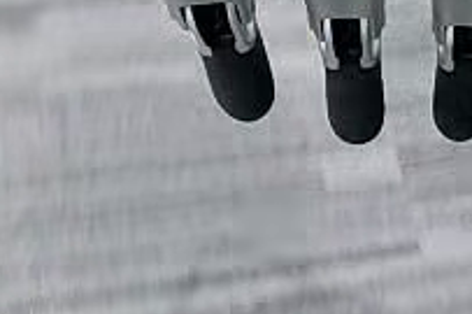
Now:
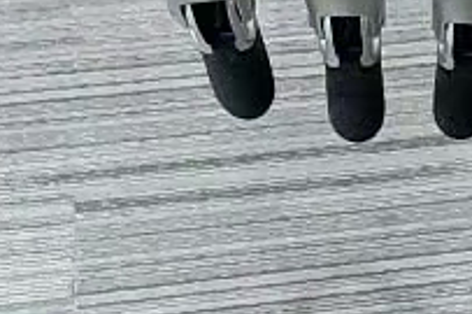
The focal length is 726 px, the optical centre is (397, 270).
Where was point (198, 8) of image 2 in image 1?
on the gripper
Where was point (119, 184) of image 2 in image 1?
out of view
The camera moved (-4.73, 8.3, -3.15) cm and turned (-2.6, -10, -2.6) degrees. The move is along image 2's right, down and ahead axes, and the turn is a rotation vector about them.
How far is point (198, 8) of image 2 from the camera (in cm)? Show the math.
Match in image 1: it moves with the camera, so can't triangulate
Depth by eye ≈ 14.3 cm
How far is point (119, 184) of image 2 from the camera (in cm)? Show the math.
Match in image 1: out of view, so can't triangulate
Depth by eye ≈ 58.0 cm
